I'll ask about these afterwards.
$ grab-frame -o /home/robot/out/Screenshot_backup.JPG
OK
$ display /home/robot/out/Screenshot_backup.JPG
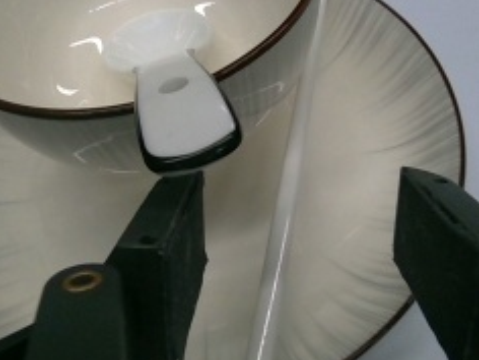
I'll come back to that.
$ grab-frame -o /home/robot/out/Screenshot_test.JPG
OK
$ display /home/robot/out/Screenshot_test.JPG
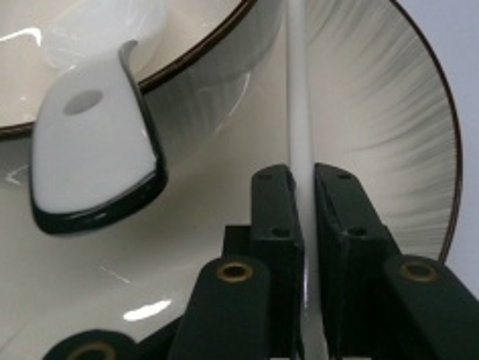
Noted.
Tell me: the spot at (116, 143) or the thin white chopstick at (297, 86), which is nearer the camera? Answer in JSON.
{"answer": "spot at (116, 143)"}
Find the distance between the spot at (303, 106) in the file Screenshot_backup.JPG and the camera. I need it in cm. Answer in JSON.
{"answer_cm": 16.9}
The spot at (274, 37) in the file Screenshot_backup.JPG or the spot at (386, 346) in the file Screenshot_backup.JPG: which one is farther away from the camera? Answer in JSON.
{"answer": "spot at (386, 346) in the file Screenshot_backup.JPG"}
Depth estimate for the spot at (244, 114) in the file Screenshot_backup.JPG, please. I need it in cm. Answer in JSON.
{"answer_cm": 11.8}
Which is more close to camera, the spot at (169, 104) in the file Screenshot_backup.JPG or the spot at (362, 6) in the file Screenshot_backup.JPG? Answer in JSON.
{"answer": "spot at (169, 104) in the file Screenshot_backup.JPG"}
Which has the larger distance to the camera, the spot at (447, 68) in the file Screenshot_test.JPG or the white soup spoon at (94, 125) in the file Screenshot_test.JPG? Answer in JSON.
{"answer": "spot at (447, 68) in the file Screenshot_test.JPG"}
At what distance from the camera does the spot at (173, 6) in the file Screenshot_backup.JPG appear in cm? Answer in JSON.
{"answer_cm": 17.3}
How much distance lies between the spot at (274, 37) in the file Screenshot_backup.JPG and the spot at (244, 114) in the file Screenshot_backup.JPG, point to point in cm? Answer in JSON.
{"answer_cm": 2.2}
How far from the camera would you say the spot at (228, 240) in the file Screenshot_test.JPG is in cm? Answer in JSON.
{"answer_cm": 8.9}
